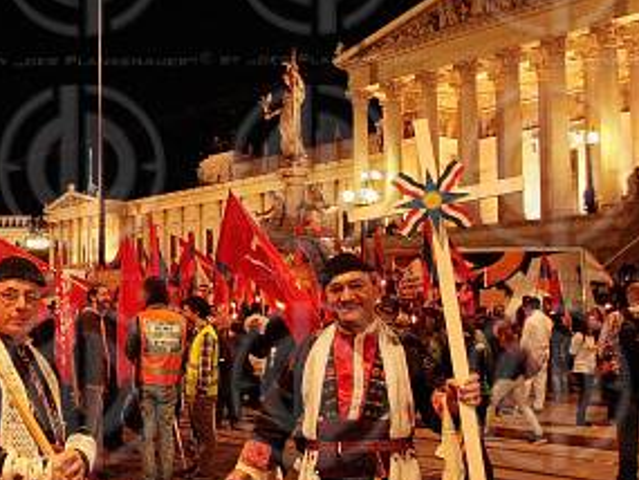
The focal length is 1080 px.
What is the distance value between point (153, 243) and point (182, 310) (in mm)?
8084

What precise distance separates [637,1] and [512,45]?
6843mm

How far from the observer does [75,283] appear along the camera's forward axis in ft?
48.9

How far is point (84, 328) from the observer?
11.5 meters

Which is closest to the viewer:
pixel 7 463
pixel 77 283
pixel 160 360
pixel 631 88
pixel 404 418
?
pixel 7 463

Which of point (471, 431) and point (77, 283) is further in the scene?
point (77, 283)

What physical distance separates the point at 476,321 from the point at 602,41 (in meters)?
37.5

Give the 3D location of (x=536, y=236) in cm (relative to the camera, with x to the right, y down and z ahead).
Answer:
(892, -10, 4596)

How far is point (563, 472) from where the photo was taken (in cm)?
1158

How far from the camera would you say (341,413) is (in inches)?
170

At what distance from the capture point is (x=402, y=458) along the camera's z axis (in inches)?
170

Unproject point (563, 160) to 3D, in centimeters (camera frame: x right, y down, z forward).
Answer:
(1092, -354, 5044)

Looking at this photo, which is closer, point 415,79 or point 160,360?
point 160,360

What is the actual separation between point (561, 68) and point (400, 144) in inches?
465

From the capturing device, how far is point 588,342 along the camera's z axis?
688 inches

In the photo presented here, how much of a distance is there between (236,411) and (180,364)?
5790 millimetres

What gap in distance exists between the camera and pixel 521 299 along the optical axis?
17.6m

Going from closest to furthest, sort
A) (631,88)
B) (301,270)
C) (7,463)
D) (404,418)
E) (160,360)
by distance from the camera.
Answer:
(7,463) < (404,418) < (160,360) < (301,270) < (631,88)

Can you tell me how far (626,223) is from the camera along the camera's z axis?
37459mm

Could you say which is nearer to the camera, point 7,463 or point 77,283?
point 7,463

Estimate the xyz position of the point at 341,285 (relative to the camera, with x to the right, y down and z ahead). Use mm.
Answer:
(88, 188, 4405)

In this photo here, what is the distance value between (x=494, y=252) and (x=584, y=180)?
2933 cm

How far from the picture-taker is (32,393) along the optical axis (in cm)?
381
